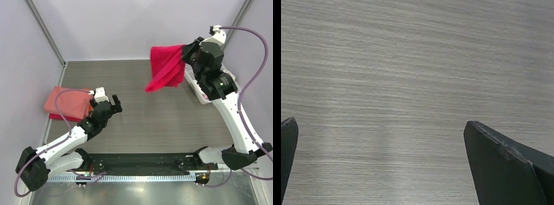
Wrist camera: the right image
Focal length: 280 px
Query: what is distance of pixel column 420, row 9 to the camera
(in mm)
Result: About 358 mm.
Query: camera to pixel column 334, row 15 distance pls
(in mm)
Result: Close to 315 mm.
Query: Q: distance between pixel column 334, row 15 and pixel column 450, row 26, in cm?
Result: ~14.9 cm
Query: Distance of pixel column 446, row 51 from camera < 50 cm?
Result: Yep.
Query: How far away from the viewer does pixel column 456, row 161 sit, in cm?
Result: The depth is 31.9 cm.
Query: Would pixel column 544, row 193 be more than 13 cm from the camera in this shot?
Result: Nope.
